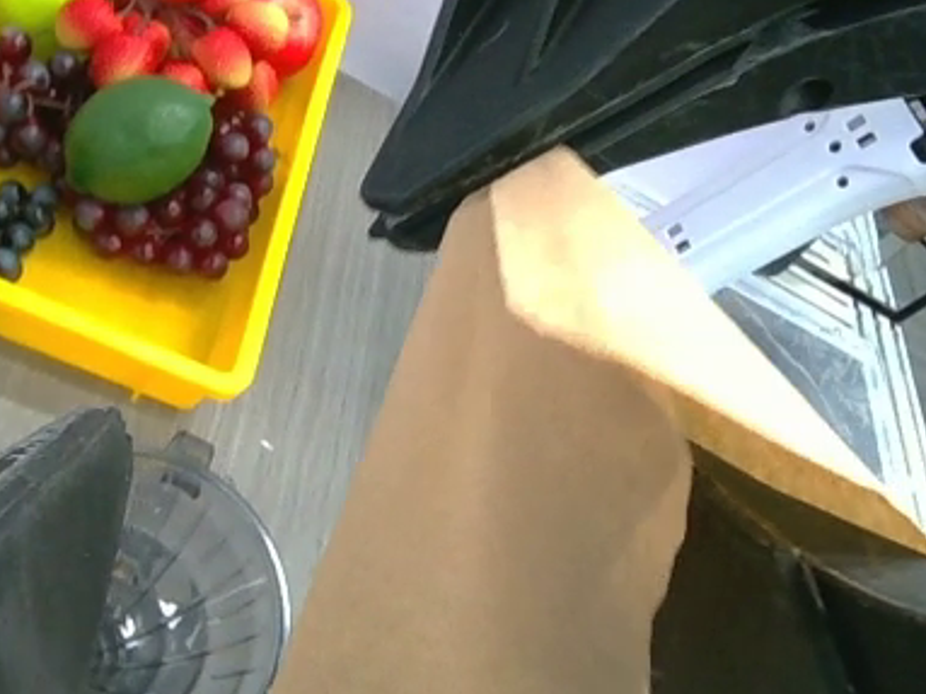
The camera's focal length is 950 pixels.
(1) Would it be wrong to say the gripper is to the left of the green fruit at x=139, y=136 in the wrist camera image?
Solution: Yes
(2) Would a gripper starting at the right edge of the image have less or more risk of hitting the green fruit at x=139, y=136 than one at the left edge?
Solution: Less
